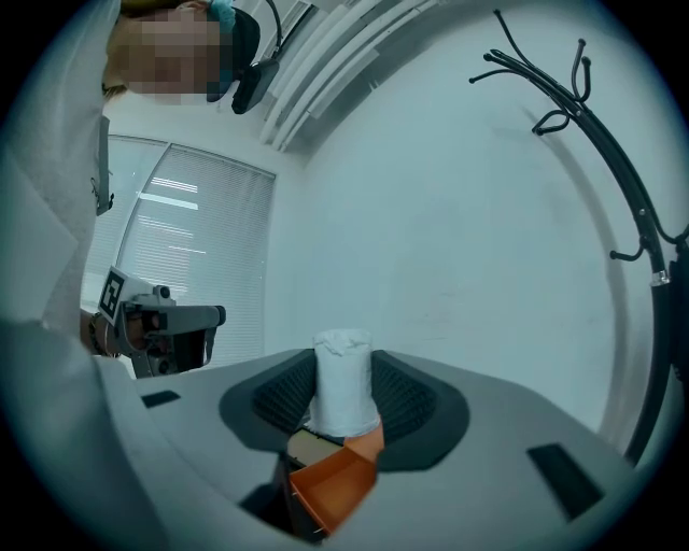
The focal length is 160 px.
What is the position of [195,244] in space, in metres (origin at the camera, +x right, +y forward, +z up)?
(-1.066, 0.901, 0.208)

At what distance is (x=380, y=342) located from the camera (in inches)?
26.38

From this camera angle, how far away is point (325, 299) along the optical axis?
1033mm

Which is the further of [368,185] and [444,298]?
[368,185]

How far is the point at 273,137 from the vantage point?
1.37m

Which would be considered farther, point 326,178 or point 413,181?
point 326,178

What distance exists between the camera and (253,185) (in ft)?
4.11

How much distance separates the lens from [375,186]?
0.79 meters

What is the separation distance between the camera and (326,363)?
0.09 metres

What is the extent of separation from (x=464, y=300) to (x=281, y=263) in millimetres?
1269

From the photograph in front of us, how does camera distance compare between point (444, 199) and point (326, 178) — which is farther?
point (326, 178)

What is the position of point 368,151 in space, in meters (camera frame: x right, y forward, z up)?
(0.143, 0.856, 0.758)

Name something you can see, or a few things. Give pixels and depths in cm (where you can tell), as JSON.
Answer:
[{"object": "blinds", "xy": [182, 237]}, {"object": "white roll", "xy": [342, 377], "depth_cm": 8.8}]

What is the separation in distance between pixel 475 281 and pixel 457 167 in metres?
0.42

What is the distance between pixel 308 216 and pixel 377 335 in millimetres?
1160

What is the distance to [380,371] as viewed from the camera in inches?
3.25

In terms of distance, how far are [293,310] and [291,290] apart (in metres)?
0.17

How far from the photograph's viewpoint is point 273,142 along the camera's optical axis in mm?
1382
